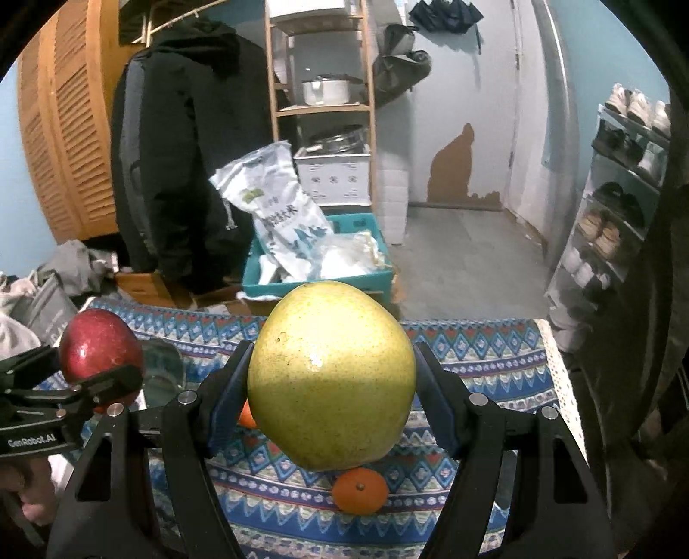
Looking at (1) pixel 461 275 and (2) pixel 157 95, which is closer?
(2) pixel 157 95

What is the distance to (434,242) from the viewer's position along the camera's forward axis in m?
1.304

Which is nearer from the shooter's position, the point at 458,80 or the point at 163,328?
the point at 163,328

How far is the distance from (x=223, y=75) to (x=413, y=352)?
2.848ft

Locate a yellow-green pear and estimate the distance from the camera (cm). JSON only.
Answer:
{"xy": [332, 379], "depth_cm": 7.7}

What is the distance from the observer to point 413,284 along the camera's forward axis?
107.5 cm

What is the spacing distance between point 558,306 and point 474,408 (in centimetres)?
123.0

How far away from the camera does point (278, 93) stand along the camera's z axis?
2.469 feet

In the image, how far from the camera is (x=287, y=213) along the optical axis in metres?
0.664

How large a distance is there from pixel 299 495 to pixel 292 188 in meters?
0.665

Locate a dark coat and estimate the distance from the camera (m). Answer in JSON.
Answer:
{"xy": [181, 164], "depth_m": 0.541}

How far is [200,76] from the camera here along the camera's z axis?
1.594ft

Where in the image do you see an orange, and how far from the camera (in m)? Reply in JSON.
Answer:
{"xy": [360, 490], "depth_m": 0.219}

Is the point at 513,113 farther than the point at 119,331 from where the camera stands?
Yes

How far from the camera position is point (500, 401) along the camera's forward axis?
1.042ft

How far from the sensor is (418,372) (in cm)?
9.3

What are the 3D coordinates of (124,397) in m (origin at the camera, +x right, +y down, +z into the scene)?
(-0.125, 0.071, 0.110)

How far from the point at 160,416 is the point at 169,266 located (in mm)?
725

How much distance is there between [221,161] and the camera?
594 millimetres

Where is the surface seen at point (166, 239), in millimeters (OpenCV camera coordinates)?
(-449, -104, 612)
